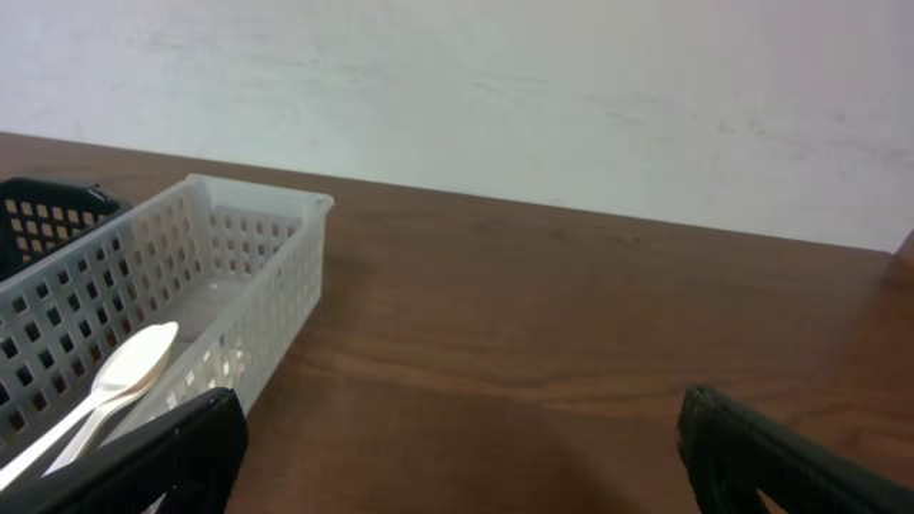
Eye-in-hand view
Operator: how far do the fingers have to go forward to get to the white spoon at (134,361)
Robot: roughly 160mm
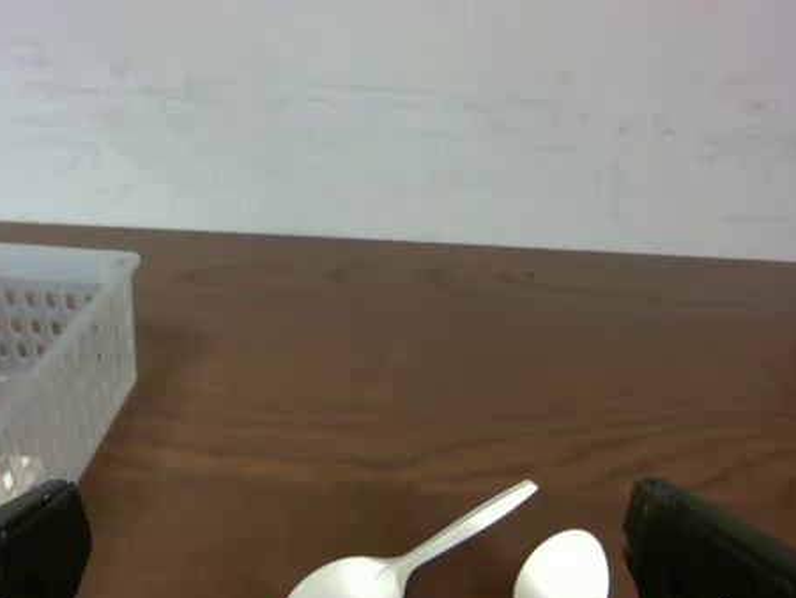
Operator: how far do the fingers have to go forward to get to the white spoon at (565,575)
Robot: roughly 124mm
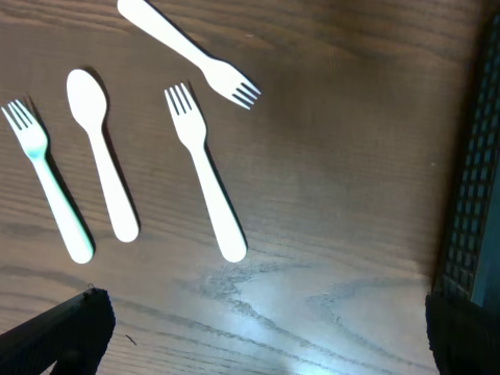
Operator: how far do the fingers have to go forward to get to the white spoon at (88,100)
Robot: roughly 242mm
